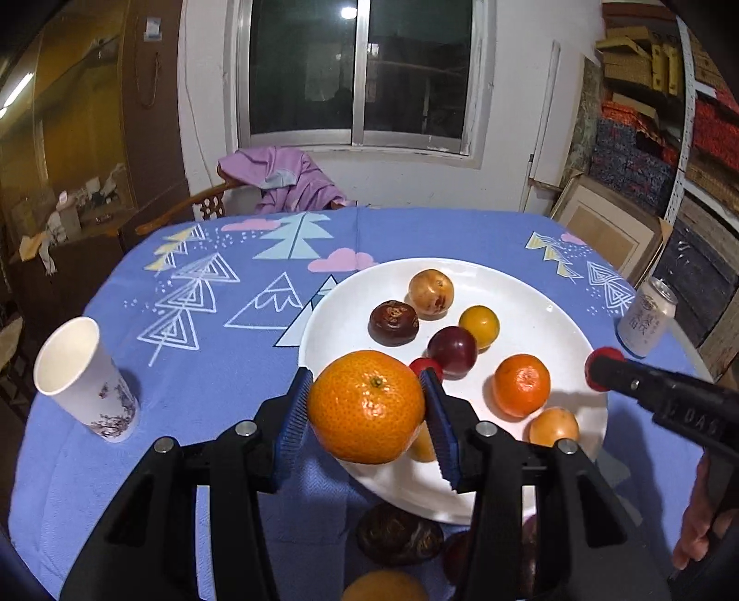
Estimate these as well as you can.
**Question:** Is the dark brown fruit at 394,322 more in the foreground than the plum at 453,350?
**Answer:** No

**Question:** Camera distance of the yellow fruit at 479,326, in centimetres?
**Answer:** That's 21.8 centimetres.

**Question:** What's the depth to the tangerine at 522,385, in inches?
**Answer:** 6.5 inches, roughly.

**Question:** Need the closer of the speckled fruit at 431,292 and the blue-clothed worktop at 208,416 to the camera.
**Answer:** Looks like the blue-clothed worktop.

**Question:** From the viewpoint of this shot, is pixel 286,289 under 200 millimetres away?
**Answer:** No

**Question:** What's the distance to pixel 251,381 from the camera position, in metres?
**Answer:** Roughly 0.209 metres.

